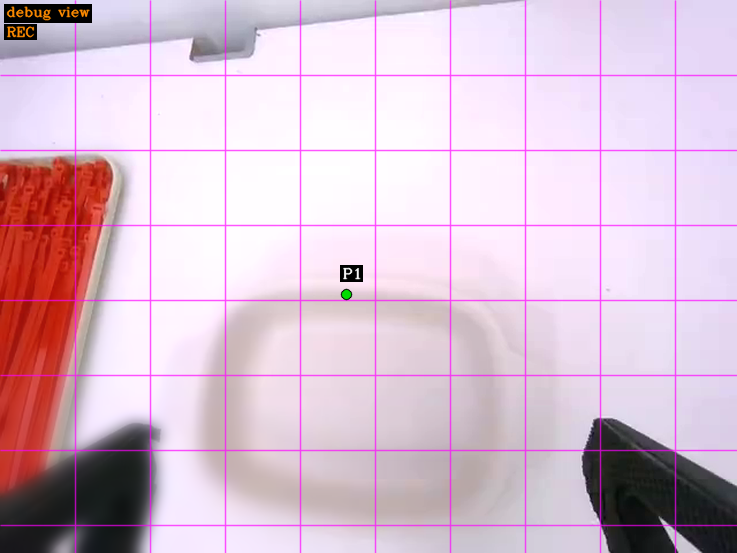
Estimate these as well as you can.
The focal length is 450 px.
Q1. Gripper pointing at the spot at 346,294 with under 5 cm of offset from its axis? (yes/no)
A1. No.

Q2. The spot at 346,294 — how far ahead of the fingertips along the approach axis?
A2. It's 19.2 cm.

